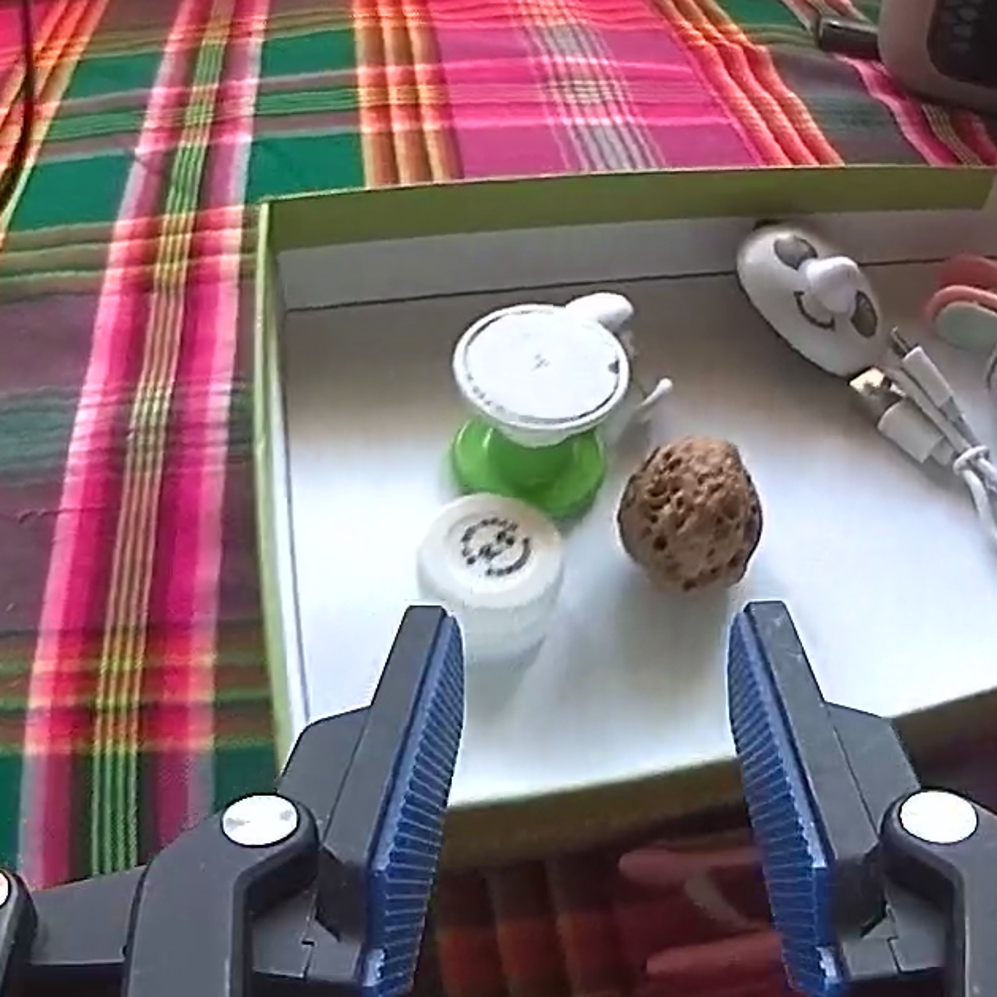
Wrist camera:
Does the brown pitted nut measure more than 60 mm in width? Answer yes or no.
No
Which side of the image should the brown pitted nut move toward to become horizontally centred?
Left
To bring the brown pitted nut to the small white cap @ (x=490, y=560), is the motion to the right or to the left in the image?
Left
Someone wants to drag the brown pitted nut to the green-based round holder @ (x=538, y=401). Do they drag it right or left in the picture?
Left
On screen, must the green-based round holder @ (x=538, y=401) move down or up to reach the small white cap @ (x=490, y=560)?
Down
